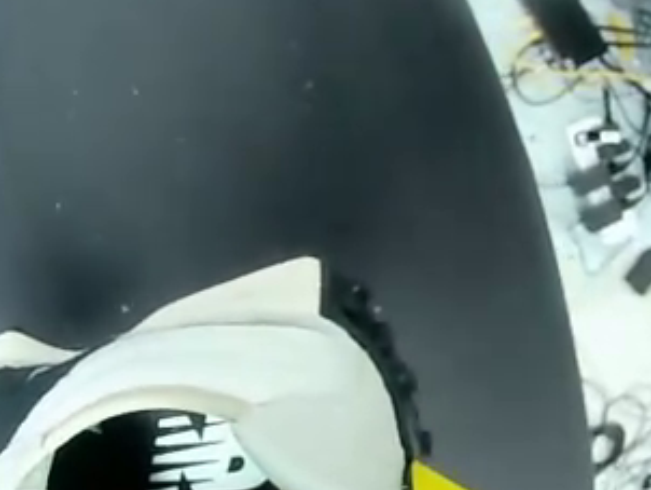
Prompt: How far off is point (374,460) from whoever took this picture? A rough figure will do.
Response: Around 9 centimeters

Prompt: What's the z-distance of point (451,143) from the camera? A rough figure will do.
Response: Around 25 centimeters

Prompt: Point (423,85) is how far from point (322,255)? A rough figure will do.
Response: Around 12 centimeters

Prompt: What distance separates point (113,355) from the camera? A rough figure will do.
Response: Around 11 centimeters

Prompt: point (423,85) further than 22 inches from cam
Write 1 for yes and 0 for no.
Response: 0

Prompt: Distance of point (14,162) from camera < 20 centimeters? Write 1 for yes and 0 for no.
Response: 0

